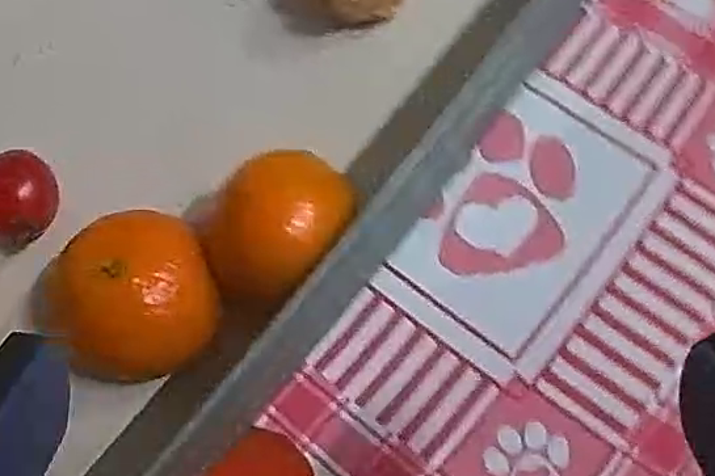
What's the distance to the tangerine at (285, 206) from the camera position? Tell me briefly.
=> Depth: 17.0 cm.
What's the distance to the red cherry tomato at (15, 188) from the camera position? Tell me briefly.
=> Depth: 19.4 cm.
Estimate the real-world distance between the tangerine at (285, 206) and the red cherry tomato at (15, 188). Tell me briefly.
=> Looks like 7.7 cm.
